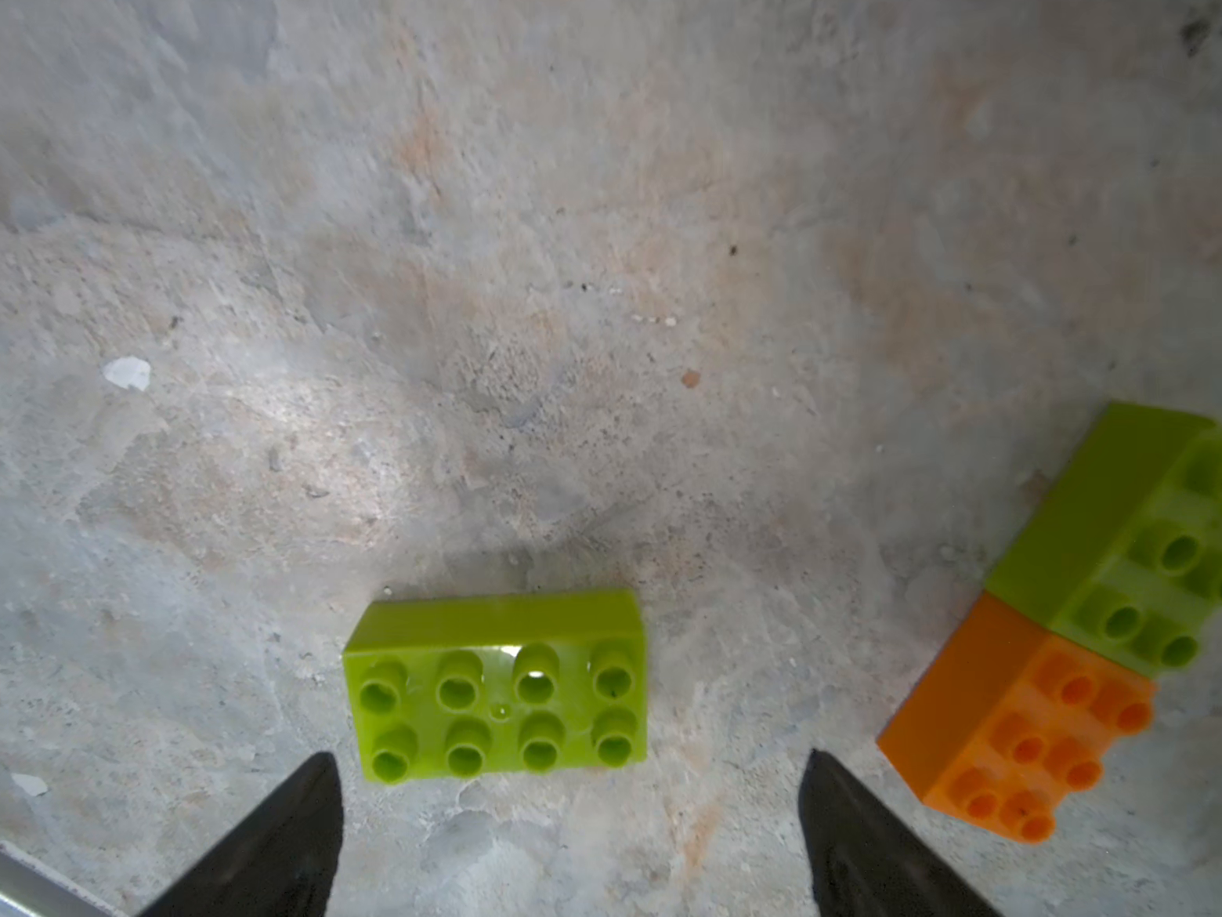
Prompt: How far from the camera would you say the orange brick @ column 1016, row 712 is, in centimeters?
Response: Approximately 12.0 cm.

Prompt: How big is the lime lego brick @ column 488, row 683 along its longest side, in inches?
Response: Approximately 2.4 in.

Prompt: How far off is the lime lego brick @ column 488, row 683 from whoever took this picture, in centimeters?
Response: Approximately 11.3 cm.

